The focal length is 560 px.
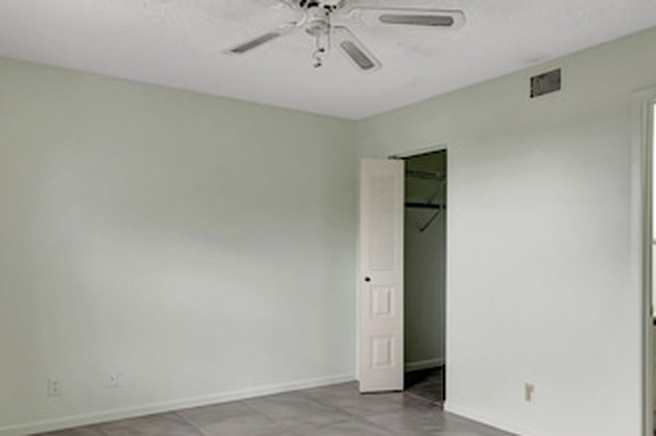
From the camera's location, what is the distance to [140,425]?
4.30 meters

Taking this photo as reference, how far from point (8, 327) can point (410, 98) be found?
3429 millimetres

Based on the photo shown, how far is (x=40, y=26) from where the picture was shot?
3.64 m

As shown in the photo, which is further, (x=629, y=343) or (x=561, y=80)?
(x=561, y=80)

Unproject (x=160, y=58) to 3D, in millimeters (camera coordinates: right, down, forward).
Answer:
(-1084, -1053, 4092)

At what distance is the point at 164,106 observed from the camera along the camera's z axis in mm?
4776

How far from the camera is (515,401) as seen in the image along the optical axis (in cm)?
377

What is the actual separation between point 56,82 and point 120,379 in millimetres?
2206

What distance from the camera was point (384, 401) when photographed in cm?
475

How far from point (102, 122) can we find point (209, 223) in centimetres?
108

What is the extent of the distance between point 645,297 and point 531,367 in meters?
0.98

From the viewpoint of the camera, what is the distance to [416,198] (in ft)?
20.5

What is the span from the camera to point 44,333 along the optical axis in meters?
4.26

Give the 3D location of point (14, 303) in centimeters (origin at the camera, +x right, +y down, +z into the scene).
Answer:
(-210, 61, 419)

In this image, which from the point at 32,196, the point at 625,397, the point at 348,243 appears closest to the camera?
the point at 625,397

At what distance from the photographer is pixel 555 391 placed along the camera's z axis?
136 inches

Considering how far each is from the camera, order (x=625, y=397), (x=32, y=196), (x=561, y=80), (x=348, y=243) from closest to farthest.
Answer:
(x=625, y=397), (x=561, y=80), (x=32, y=196), (x=348, y=243)

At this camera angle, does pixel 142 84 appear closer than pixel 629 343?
No

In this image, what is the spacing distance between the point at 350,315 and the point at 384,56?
269cm

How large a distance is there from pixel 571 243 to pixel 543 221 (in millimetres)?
271

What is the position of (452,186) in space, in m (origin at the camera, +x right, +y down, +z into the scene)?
(1.03, -0.25, 4.44)

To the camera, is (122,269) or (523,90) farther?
(122,269)

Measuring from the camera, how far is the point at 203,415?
14.7 feet
